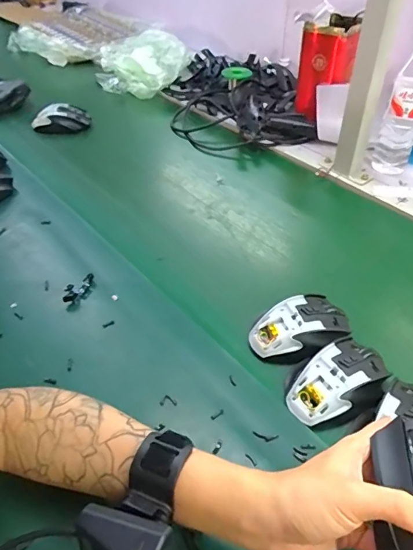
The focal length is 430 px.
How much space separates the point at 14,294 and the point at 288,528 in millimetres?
421

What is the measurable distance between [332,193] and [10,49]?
1.068m

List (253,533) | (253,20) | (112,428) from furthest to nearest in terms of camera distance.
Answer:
(253,20) → (112,428) → (253,533)

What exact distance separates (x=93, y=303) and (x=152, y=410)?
0.170m

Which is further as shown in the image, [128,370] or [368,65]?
[368,65]

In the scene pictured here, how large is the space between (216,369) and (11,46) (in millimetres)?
1254

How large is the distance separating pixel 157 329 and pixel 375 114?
50.7cm

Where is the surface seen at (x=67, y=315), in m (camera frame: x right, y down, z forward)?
(-0.168, 0.049, 0.531)

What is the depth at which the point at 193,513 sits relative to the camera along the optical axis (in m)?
0.291

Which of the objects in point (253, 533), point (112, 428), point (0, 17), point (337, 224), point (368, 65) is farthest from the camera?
point (0, 17)

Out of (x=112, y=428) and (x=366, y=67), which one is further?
(x=366, y=67)

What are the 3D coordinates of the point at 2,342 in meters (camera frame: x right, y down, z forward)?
(-0.230, 0.076, 0.498)

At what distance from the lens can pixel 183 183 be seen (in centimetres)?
76.6

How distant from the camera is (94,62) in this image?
3.912 feet

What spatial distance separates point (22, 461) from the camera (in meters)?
0.341

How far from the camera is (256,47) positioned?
58.01 inches

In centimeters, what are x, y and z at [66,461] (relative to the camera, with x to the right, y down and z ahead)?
(-10.4, 13.9, 32.9)

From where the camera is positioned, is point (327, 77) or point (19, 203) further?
point (327, 77)

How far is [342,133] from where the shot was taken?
724 mm

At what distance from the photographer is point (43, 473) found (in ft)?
1.109

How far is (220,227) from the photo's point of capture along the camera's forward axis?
2.204ft

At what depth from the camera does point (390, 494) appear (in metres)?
0.245

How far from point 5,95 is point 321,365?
921 millimetres
